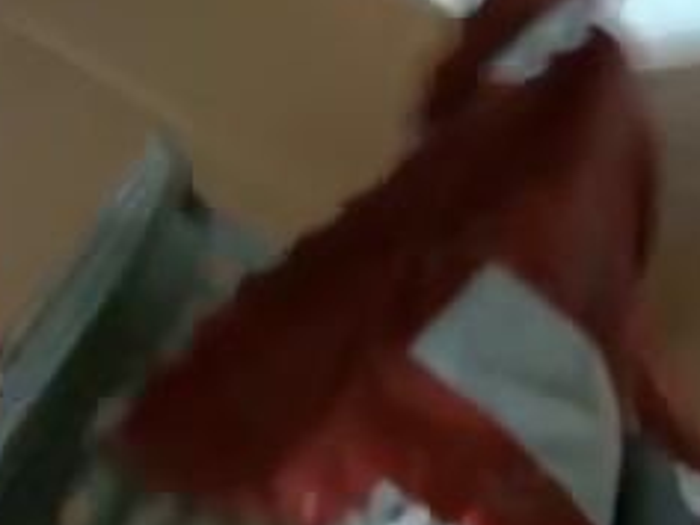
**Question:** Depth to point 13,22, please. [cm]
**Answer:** around 82.3 centimetres

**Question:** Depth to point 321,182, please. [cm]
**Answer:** around 88.9 centimetres

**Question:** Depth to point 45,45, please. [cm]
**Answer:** around 83.0 centimetres

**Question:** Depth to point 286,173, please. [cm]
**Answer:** around 88.2 centimetres

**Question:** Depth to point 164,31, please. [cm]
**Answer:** around 84.8 centimetres

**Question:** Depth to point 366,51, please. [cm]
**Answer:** around 88.6 centimetres

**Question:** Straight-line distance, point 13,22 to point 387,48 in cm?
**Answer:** around 30.4 centimetres

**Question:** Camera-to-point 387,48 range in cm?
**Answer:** around 89.0 centimetres

